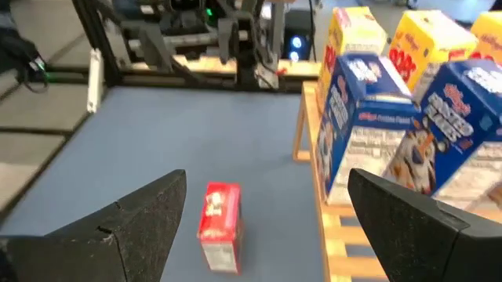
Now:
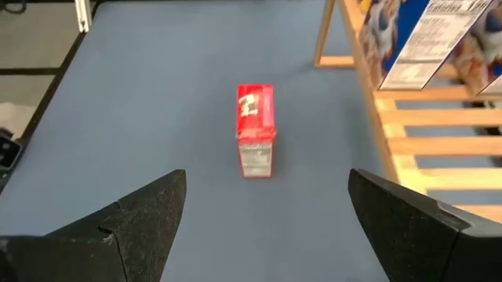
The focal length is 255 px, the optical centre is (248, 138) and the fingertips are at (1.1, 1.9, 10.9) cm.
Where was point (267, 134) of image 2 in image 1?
[227, 234]
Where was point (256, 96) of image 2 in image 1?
[221, 196]
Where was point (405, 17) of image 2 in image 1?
[335, 152]
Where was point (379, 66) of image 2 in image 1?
[324, 184]
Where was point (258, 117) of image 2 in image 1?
[221, 217]
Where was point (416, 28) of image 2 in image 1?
[342, 163]
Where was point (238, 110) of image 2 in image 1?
[204, 208]
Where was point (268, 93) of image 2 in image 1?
[234, 192]
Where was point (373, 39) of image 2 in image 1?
[321, 159]
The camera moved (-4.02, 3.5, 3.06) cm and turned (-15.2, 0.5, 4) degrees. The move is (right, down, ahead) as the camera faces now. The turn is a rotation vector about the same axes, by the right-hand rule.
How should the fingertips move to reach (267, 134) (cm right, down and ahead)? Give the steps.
Same point in image 1: (227, 234)
Lens distortion: small
Without the rotation = (227, 234) rotated by (15.2, -0.5, -4) degrees = (230, 164)
Disparity in x = 230 - 267 = -37 px
Pixels from centre = 230 - 248 = -18 px
Depth = (focal length * move right - pixels from centre * move ahead) / disparity = (255 * (-4.02) - (-18) * 3.06) / (-37) = (-1025.1 - (-55.08)) / (-37) = -970.02 / (-37) = 26.2 cm
Right of the camera = (x - centre x) * depth / focal length = (267 - 248) * 26.2 / 255 = 2.0 cm
Down from the camera = (y - centre y) * depth / focal length = (134 - 138) * 26.2 / 255 = -0.4 cm
From the fingertips = (right, down, depth) - fingertips = (2.0, -0.4, 26.2) - (1.1, 1.9, 10.9) = (0.9, -2.3, 15.3) cm
Would closing now pinch that exact spot? no
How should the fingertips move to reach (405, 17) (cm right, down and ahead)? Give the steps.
Same point in image 1: (335, 152)
Lens distortion: small
Without the rotation = (335, 152) rotated by (15.2, -0.5, -4) degrees = (333, 77)
Disparity in x = 333 - 405 = -72 px
Pixels from centre = 333 - 248 = 85 px
Depth = (focal length * move right - pixels from centre * move ahead) / disparity = (255 * (-4.02) - 85 * 3.06) / (-72) = (-1025.1 - 260.1) / (-72) = -1285.2 / (-72) = 17.9 cm
Right of the camera ~ 11.2 cm
Down from the camera ~ -8.6 cm
From the fingertips = (right, down, depth) - fingertips = (11.2, -8.6, 17.9) - (1.1, 1.9, 10.9) = (10.1, -10.5, 7.0) cm
Would closing now pinch that exact spot? no
